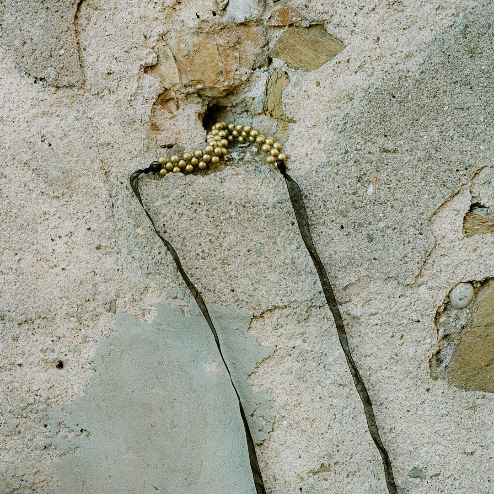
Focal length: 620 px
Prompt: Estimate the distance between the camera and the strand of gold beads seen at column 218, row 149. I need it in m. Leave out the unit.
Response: 0.773

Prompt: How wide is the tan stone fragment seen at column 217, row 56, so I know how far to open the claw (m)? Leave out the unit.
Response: 0.114

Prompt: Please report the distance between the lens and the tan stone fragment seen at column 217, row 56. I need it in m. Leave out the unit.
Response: 0.776

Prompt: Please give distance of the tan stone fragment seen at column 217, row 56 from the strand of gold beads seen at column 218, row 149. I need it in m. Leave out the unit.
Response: 0.118

